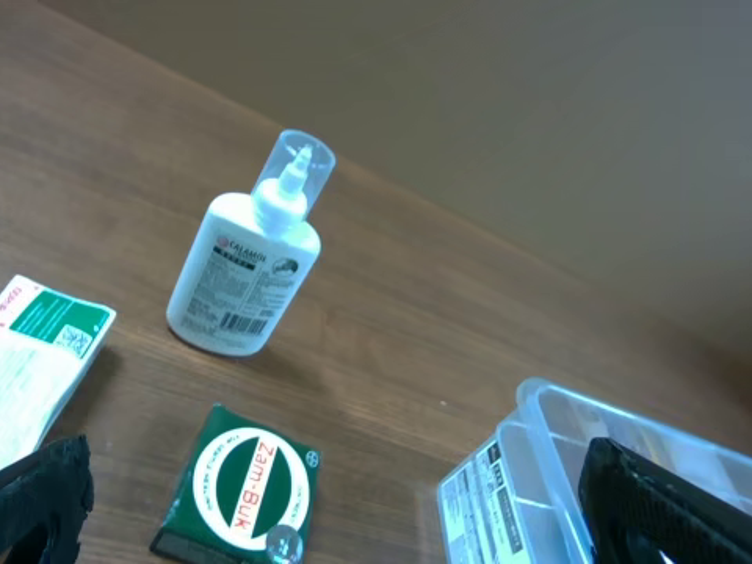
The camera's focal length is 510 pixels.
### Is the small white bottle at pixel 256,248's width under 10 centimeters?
yep

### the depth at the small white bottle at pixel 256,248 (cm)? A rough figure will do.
26 centimeters

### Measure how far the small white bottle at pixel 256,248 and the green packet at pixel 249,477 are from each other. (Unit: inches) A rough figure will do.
4 inches

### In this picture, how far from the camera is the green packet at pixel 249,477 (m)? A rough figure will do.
0.23 meters

